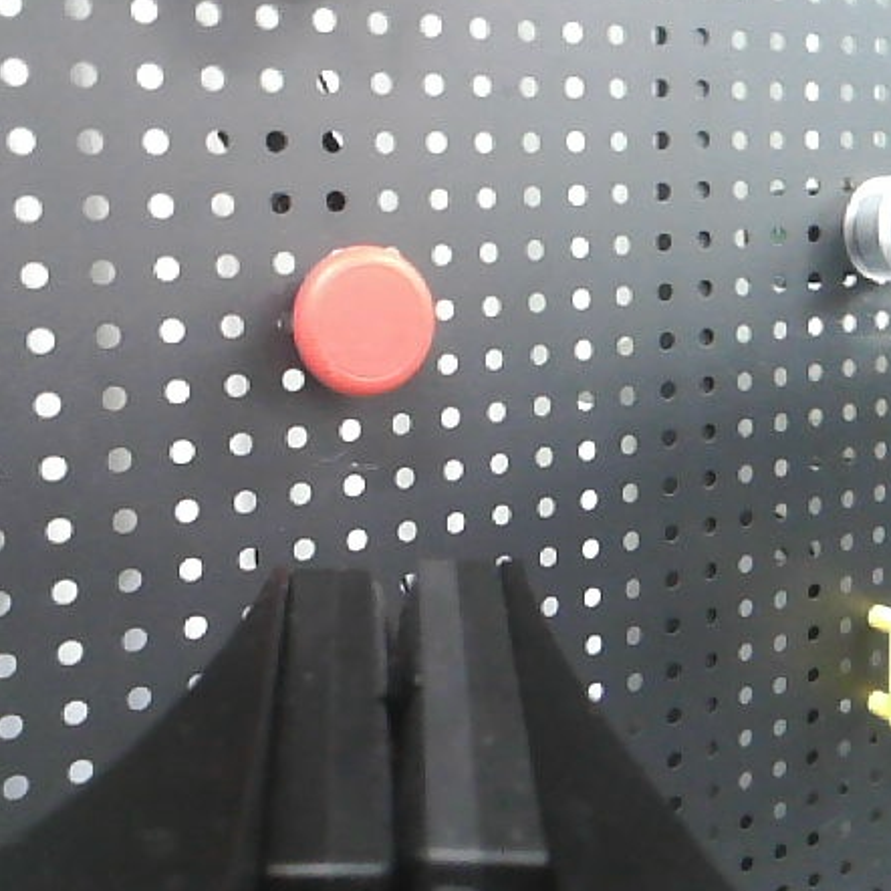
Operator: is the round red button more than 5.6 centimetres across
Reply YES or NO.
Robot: NO.
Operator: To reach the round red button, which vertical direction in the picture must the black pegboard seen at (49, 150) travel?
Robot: Down.
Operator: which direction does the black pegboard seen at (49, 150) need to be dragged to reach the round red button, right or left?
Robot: Right.
